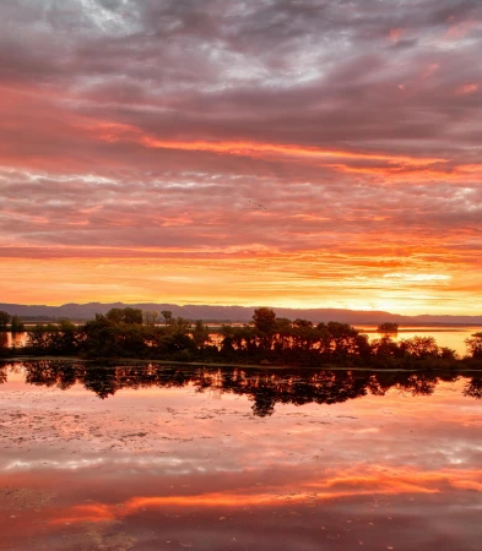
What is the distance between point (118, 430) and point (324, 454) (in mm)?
13253

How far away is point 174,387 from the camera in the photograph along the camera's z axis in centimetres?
5915

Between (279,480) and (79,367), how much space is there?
57896mm

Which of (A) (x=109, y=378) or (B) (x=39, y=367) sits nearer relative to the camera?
(A) (x=109, y=378)

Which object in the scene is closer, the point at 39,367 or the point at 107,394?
the point at 107,394

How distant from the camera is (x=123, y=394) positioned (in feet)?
175

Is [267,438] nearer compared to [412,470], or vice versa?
[412,470]

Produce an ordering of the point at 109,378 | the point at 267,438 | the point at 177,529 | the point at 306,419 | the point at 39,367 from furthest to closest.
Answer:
the point at 39,367
the point at 109,378
the point at 306,419
the point at 267,438
the point at 177,529

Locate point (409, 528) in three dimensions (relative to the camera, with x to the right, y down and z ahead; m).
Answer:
(5.78, 8.75, 20.06)

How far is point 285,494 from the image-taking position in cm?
2397

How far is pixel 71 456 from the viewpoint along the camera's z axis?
1183 inches

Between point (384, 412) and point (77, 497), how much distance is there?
27281 mm

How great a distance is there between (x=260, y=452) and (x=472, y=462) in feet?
35.2

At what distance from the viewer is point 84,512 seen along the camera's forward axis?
21.8m

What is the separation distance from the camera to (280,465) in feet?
92.9

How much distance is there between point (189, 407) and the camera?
152 ft

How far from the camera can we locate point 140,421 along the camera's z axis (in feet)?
130

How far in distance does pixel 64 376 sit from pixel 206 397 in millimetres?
23450

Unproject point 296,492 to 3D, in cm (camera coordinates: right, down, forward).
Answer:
(226, 895, 2413)

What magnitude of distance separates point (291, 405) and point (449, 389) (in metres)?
21.3

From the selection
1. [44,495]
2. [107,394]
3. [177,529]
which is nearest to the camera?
[177,529]

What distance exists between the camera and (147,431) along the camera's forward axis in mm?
36252

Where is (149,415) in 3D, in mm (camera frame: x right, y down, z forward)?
(-6413, 9923, 42039)
